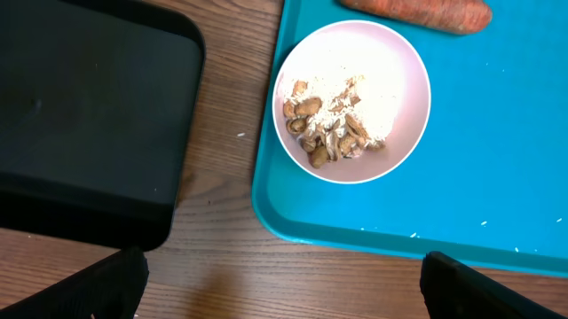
In the frame, is the carrot right or left of the jaws? Answer: Right
The black tray @ 103,57 is fixed in place; which horizontal direction should the carrot be shifted to reach it? Answer: Left
To get to the black tray @ 103,57 in this view, which way must the bowl @ 377,47 slide, left or right? Answer: Left
If the gripper moves 30 cm straight forward, do its fingertips undershoot the position level with the black tray @ 103,57? Answer: No
